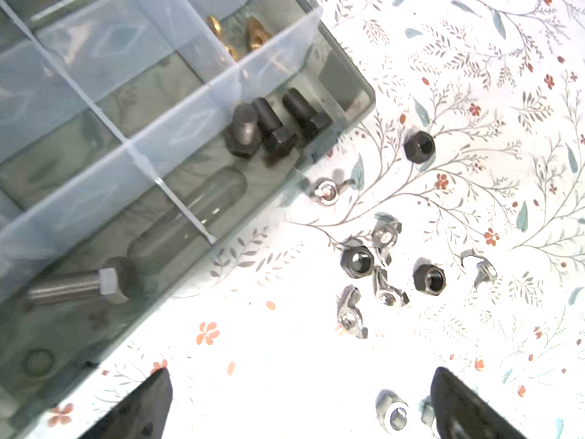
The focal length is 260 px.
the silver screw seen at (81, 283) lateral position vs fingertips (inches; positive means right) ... -5
